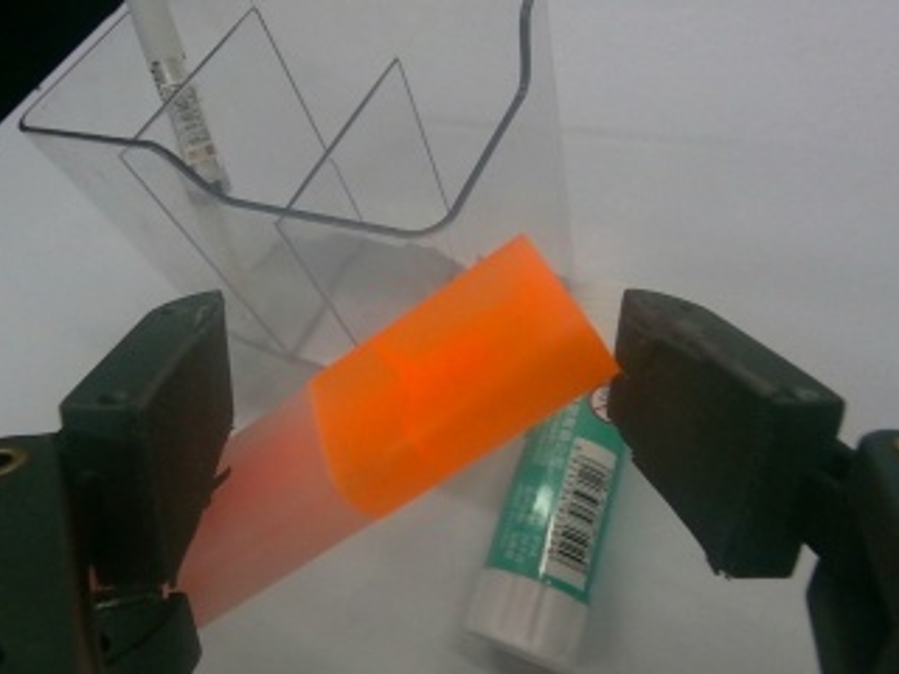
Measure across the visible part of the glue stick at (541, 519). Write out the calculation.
True span: about 2.2 cm
Edge pixels: (504, 509), (602, 535)
Span in the image = sqrt((602 - 504)^2 + (535 - 509)^2) = 101 px
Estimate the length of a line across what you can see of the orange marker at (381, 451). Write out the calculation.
True span: about 2.3 cm
Edge pixels: (329, 367), (410, 498)
Span in the image = sqrt((410 - 329)^2 + (498 - 367)^2) = 154 px
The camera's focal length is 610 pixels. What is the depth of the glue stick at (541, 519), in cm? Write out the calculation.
Depth = focal length * true span / span in the image = 610 * 2.2 / 101 = 13.3 cm
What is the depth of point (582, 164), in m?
0.227
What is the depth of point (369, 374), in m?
0.086
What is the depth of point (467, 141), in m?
0.171
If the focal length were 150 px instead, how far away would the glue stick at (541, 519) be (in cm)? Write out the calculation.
Depth = focal length * true span / span in the image = 150 * 2.2 / 101 = 3.3 cm
